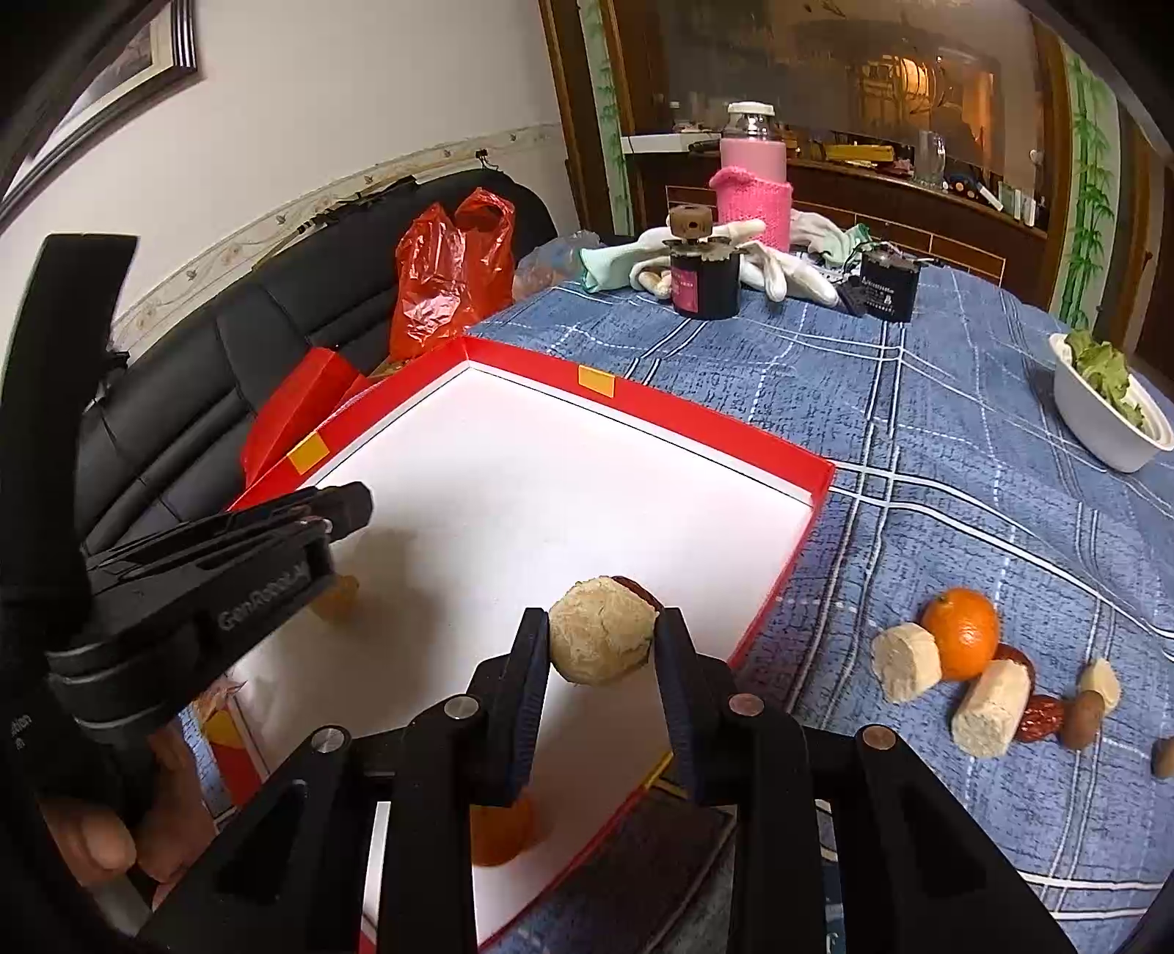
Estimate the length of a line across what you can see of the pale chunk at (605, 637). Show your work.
Physical span ≈ 2.7 cm
Opposite edges: (604, 576), (607, 684)
Span in pixels = √((607 - 604)² + (684 - 576)²) = 108 px
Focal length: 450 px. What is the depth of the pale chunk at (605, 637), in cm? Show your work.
Distance = focal length · physical span / span in pixels = 450 · 2.7 / 108 = 11.2 cm
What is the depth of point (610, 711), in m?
0.143
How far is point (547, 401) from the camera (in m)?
0.268
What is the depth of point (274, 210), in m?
0.793
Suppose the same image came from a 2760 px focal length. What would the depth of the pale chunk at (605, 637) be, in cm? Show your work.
Distance = focal length · physical span / span in pixels = 2760 · 2.7 / 108 = 69.0 cm
